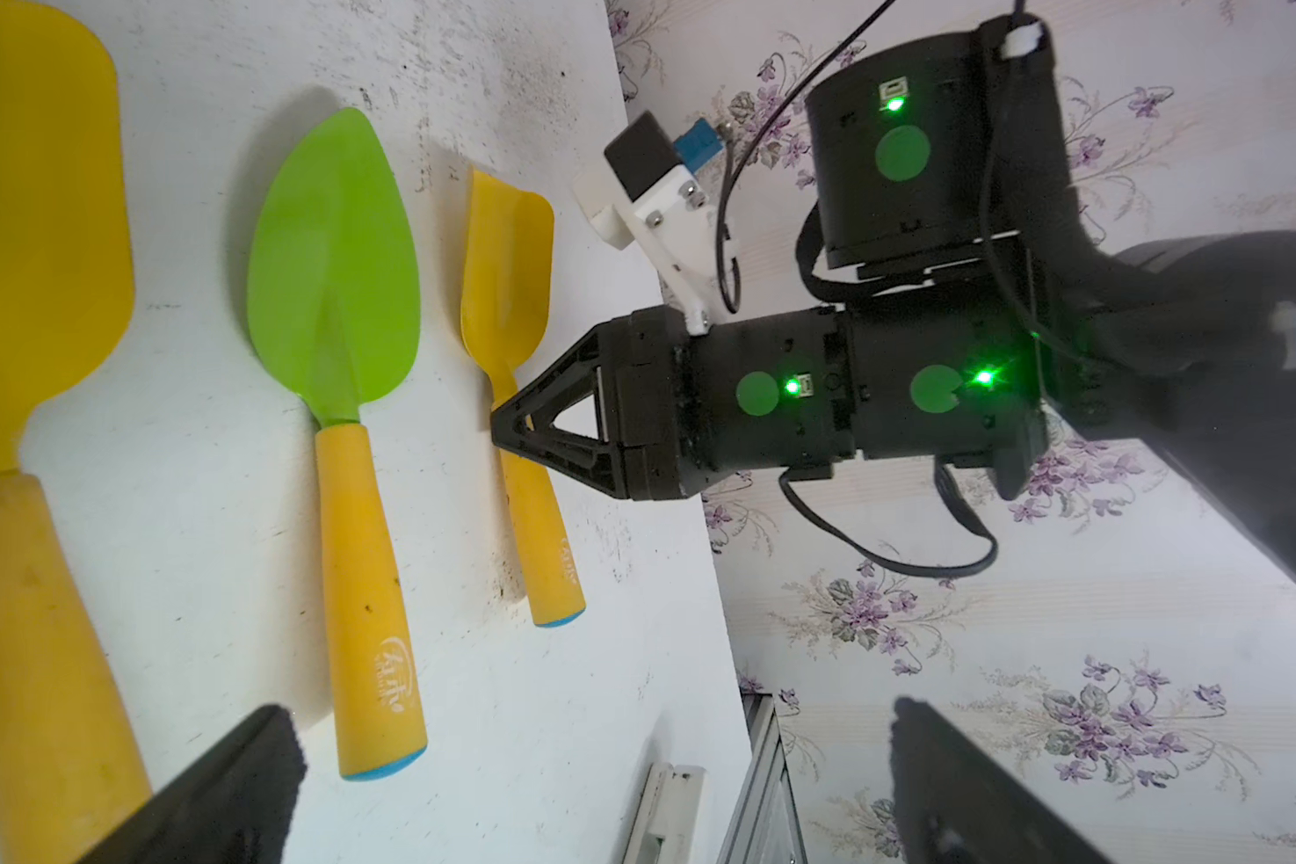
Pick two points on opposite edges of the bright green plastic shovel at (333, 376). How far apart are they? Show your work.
Actual size ≈ 20.6 cm
Edges: (330, 118), (340, 774)
Apparent size = √((340 − 330)² + (774 − 118)²) = 656 px
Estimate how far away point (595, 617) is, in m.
0.349
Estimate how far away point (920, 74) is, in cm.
17.7
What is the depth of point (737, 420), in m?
0.224
